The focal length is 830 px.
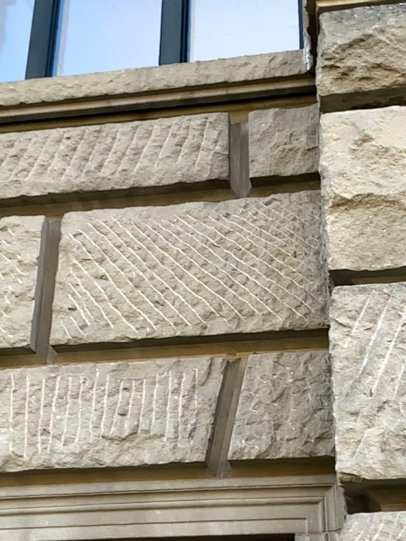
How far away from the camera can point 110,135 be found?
2.64 metres

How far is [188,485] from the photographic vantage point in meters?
2.13

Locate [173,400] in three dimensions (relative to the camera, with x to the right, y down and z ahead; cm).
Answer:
(-8, 35, 220)

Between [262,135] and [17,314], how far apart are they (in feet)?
2.98

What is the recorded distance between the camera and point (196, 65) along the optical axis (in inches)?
107

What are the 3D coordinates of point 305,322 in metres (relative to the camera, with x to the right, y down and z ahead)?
(0.28, 0.14, 2.22)

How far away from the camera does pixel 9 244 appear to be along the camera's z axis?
254 centimetres

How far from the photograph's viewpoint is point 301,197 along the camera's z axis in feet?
7.95

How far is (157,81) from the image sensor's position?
2.71 meters

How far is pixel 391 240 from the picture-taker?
1.91m

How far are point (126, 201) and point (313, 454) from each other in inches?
38.1

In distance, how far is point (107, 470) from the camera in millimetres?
2161

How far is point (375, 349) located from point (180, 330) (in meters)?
0.69

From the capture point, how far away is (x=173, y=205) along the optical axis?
2.48m

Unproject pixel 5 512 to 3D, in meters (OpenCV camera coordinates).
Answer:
(-0.53, 0.65, 2.21)
